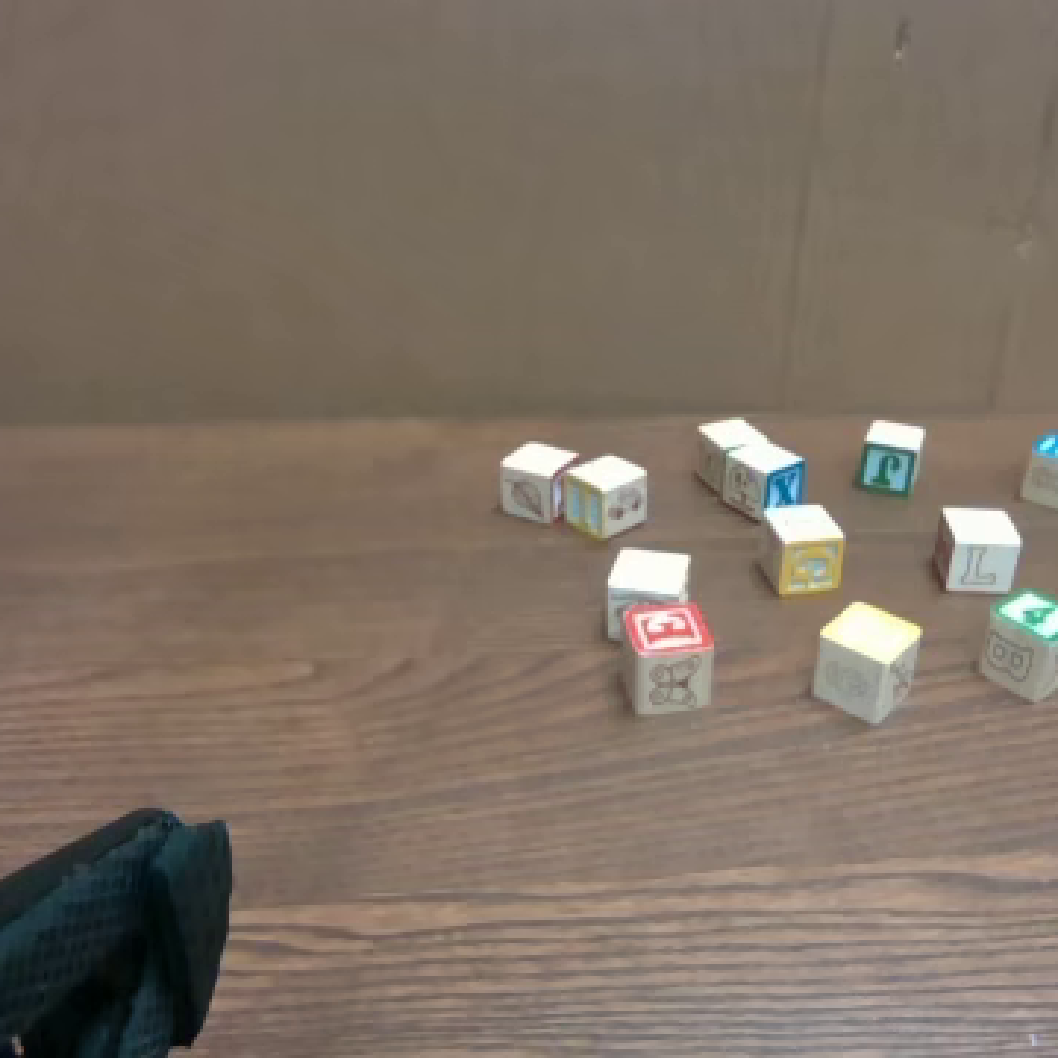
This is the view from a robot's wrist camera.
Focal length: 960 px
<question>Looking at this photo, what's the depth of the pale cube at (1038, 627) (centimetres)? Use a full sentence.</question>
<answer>Seen from the camera, the pale cube at (1038, 627) lies at a depth of 37.8 cm.</answer>
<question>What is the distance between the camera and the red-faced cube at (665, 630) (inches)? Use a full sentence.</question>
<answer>From the lens, the red-faced cube at (665, 630) is about 14.4 in away.</answer>
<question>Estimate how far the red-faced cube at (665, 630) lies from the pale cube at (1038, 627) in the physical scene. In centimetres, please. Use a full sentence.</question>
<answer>The estimated distance from the red-faced cube at (665, 630) to the pale cube at (1038, 627) is 14.9 cm.</answer>
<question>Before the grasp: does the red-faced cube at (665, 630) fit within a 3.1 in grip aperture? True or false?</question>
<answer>true</answer>
